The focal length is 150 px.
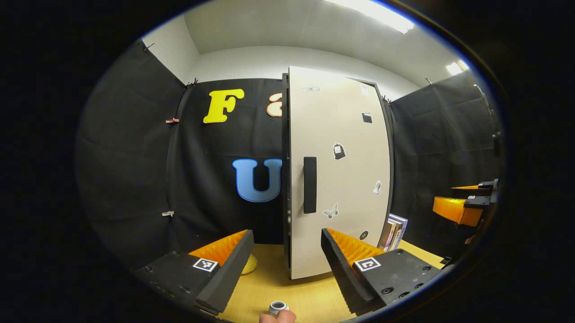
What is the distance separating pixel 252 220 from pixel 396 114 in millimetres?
1569

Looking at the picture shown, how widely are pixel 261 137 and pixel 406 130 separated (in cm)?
122.1

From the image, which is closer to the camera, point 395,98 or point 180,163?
point 180,163

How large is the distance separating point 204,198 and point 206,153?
33.2 centimetres

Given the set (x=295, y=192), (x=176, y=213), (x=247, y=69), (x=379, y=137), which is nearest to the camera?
(x=295, y=192)

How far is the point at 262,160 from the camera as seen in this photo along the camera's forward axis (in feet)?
2.85

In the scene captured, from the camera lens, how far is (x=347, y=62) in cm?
100.7

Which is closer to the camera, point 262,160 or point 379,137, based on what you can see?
point 379,137

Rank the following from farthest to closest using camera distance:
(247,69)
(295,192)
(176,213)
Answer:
(247,69), (176,213), (295,192)

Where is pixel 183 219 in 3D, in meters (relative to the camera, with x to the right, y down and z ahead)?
(-0.735, 0.448, 0.754)

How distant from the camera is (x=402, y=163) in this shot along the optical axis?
95.4cm

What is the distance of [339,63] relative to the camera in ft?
3.28

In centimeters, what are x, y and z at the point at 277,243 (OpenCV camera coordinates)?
(-6.3, 62.6, 84.6)

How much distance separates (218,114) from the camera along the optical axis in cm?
86.2

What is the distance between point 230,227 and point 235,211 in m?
0.15

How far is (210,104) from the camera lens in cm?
86.0

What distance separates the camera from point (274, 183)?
0.86m

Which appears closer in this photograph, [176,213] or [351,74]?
[176,213]

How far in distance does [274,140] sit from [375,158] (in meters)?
0.64

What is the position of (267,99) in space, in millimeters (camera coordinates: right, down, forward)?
(-136, -519, 931)

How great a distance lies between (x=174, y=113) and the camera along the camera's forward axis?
0.77 m

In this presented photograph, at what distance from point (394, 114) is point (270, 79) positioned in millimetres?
1173

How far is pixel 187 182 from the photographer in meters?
0.80
